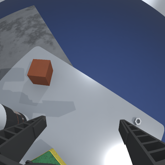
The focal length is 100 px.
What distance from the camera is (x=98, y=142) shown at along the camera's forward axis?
18.9 centimetres

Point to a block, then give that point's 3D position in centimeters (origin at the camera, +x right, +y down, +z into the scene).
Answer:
(40,72), at (-8.5, -2.1, 20.2)

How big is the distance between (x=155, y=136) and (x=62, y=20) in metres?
1.740

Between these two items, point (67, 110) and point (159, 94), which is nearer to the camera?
point (67, 110)

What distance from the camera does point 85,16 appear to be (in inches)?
60.72

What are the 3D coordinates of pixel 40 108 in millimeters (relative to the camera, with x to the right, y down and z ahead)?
(-92, 56, 211)

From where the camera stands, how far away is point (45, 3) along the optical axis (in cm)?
177.1

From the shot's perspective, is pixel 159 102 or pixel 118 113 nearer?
pixel 118 113

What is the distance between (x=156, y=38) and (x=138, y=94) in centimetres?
139.3

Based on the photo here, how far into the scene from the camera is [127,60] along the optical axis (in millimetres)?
1162

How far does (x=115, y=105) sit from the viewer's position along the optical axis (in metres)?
0.227

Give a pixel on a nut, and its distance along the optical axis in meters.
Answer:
(138, 121), 0.209 meters

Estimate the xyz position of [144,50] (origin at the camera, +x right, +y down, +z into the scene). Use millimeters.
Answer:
(894, -462, 1292)

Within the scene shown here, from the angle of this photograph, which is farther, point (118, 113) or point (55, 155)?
point (118, 113)

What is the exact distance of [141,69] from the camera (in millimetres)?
1126

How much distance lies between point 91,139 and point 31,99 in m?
0.156

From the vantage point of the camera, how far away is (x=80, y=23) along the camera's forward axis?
1.421 m

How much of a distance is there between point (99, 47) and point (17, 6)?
2.342 meters

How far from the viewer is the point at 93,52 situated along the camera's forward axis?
1.166 metres
